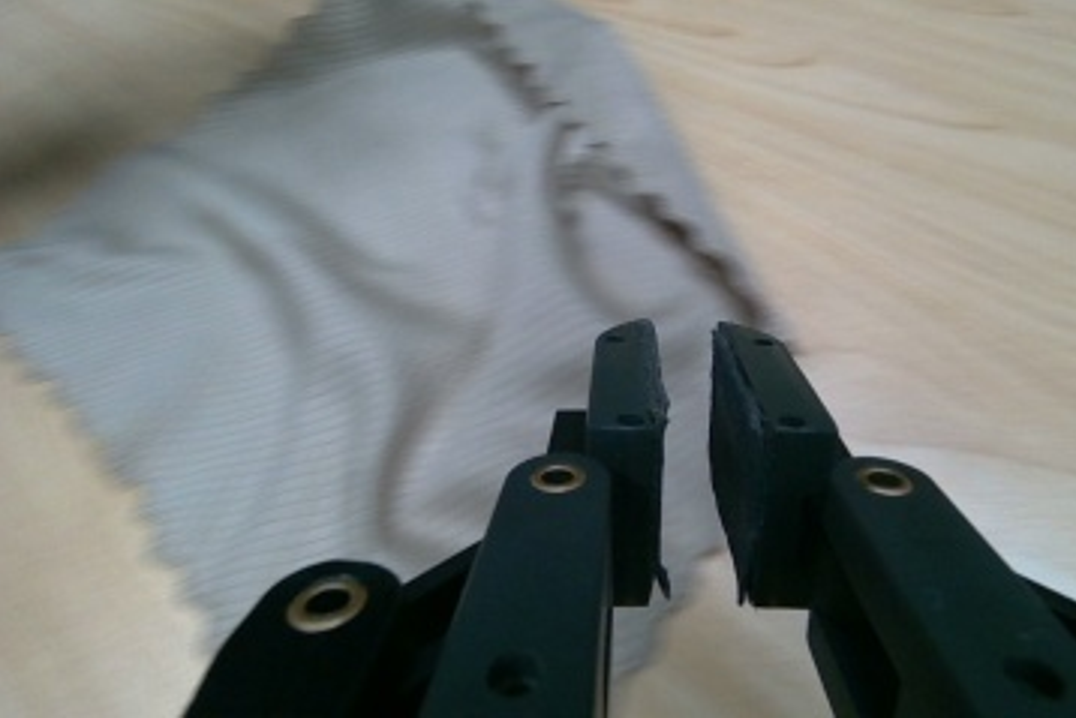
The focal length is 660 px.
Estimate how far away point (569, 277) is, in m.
0.18
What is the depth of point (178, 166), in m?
0.23
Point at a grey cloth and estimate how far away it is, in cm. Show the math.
Position in the image: (311, 304)
Opposite edges: (160, 534), (686, 169)
Size in pixels = sqrt((686 - 160)^2 + (534 - 169)^2) = 640 px
Physical size: about 16.8 cm
Depth = focal length * physical size / size in pixels = 660 * 16.8 / 640 = 17.3 cm
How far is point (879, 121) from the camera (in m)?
0.20
